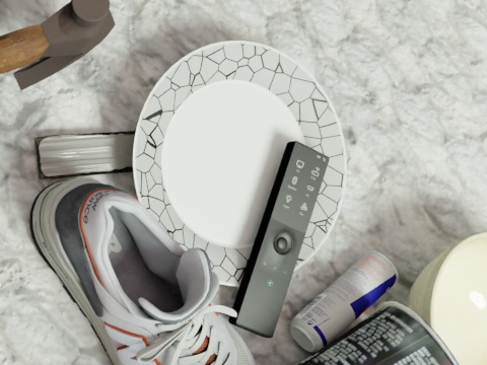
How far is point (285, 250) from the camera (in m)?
0.709
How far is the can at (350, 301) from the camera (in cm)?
72.9
